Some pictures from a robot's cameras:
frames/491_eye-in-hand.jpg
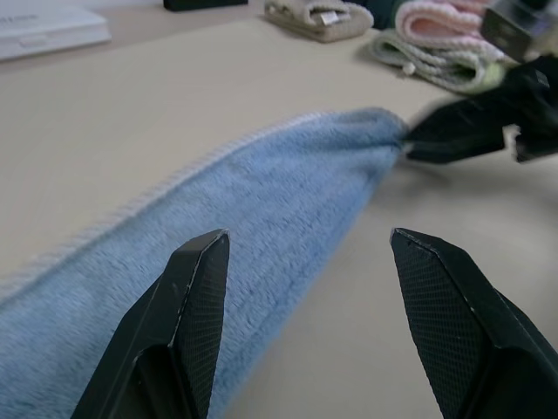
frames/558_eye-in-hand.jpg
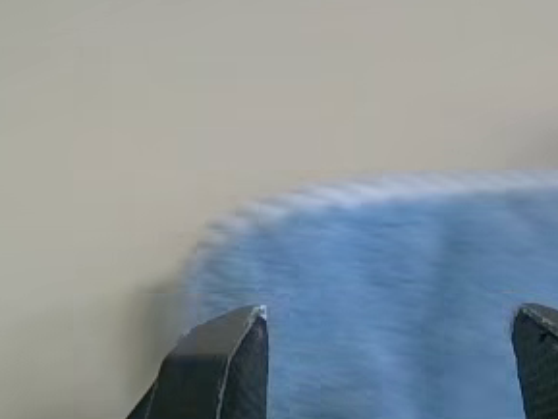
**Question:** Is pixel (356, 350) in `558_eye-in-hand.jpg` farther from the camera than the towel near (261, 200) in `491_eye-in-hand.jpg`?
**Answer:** No

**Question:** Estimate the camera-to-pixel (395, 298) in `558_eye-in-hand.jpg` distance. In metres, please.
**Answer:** 0.172m

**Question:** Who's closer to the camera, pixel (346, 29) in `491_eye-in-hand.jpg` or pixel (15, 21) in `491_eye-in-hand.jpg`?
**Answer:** Pixel (15, 21) in `491_eye-in-hand.jpg`

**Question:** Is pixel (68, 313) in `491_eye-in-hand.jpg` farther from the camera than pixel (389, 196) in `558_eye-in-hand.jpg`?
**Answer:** No

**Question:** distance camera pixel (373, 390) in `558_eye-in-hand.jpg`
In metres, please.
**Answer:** 0.153m

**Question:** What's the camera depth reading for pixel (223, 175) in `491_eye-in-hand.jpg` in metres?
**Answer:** 0.224m

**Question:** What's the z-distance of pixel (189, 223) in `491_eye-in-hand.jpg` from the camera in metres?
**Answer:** 0.192m

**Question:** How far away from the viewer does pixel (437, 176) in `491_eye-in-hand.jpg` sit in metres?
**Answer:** 0.262m

